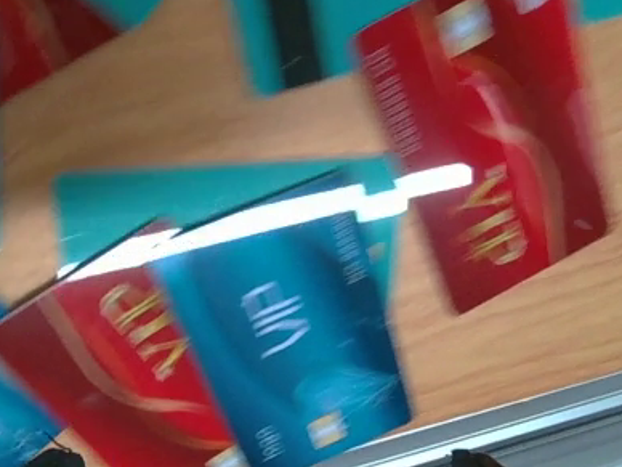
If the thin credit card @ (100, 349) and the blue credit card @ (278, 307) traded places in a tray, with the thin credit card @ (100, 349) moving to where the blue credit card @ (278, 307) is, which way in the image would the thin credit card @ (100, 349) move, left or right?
Right
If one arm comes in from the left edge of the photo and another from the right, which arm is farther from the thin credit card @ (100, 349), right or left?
Right
